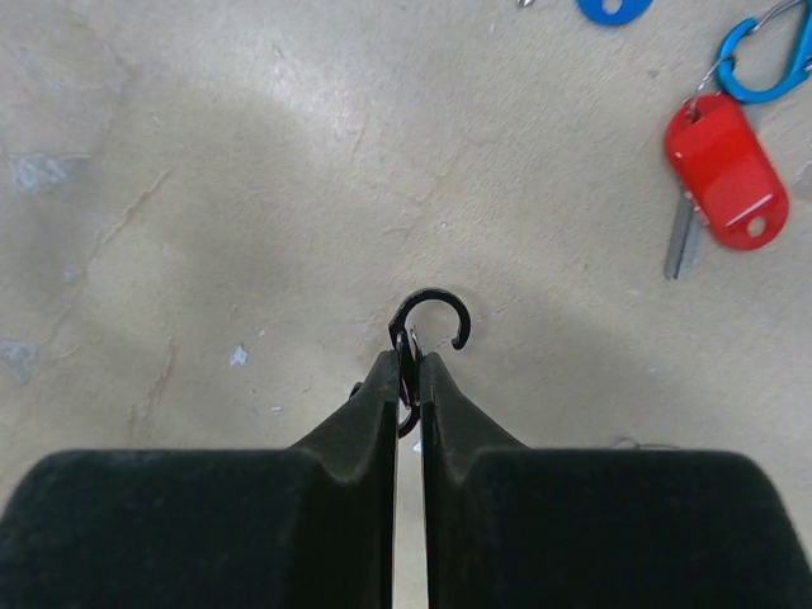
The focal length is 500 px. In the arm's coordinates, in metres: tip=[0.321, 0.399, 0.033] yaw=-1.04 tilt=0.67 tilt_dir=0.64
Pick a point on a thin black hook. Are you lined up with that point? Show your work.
Thin black hook: pixel (432, 294)
Going straight down, the gripper lands at: (415, 348)
Error right in the image ≈ 0.005 m
Error up in the image ≈ 0.018 m
Image right, in the arm's axes = (cos(yaw), sin(yaw)) = (cos(-1.04), sin(-1.04)) = (0.506, -0.862)
Image up, in the arm's axes = (-sin(yaw), cos(yaw)) = (0.862, 0.506)
Move = error right × image right + error up × image up = 0.005 × (0.506, -0.862) + 0.018 × (0.862, 0.506) = (0.018, 0.005) m
Target = tip + move = (0.321, 0.399) + (0.018, 0.005) = (0.339, 0.404) m
Distance to move = √(0.018² + 0.005²) = 0.019 m
Lined up (within 0.02 m)? 0.019 < 0.02, so yes
